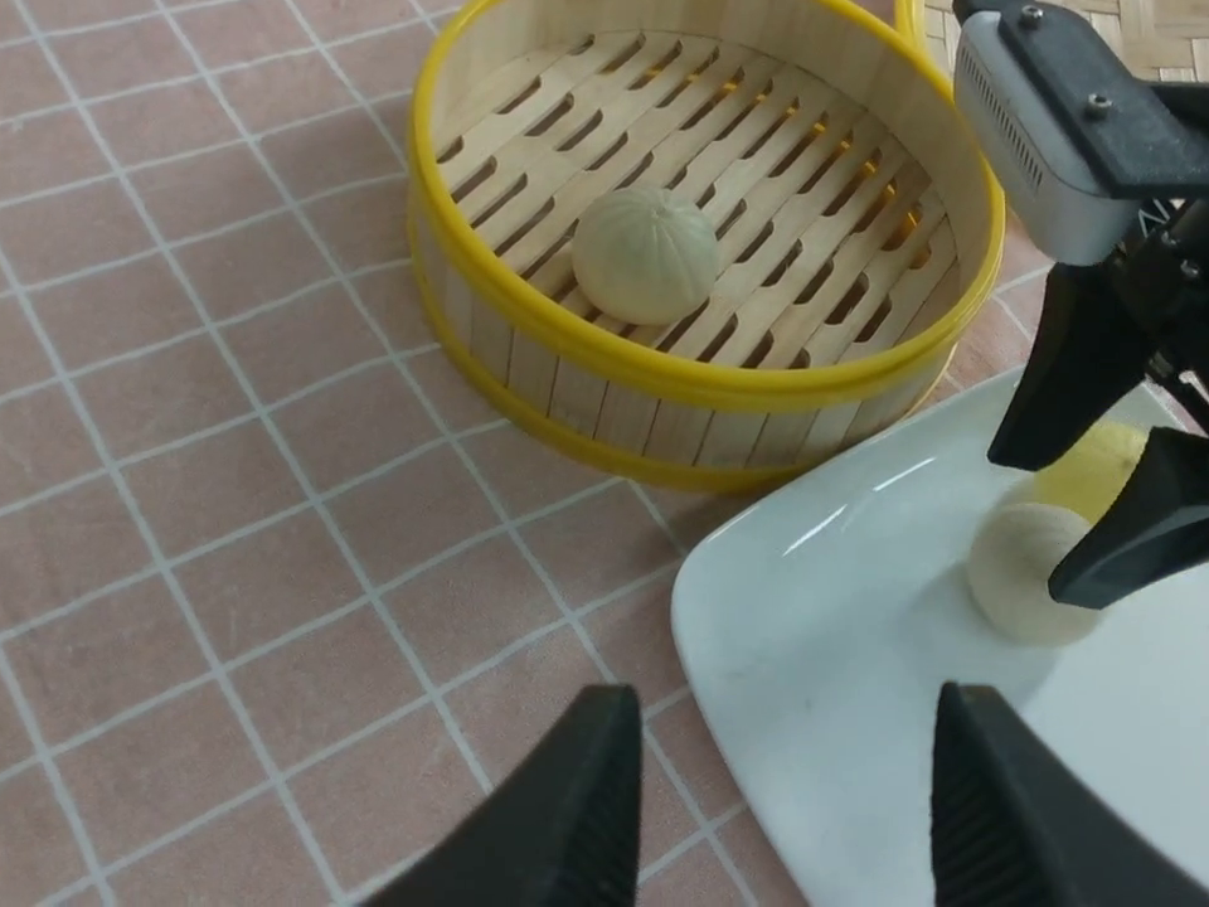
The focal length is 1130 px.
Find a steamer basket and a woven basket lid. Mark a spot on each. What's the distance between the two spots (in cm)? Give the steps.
Steamer basket: pixel (762, 105), depth ~ 48.5 cm
Woven basket lid: pixel (1181, 39), depth ~ 57.7 cm
Gap across the image ~ 22.2 cm
Depth gap = 57.7 - 48.5 = 9.2 cm
Distance = sqrt(gap across the image**2 + depth gap**2) = sqrt(22.2**2 + 9.2**2) = 24.0 cm
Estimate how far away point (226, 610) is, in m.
0.351
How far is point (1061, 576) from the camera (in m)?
0.338
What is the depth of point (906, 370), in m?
0.386
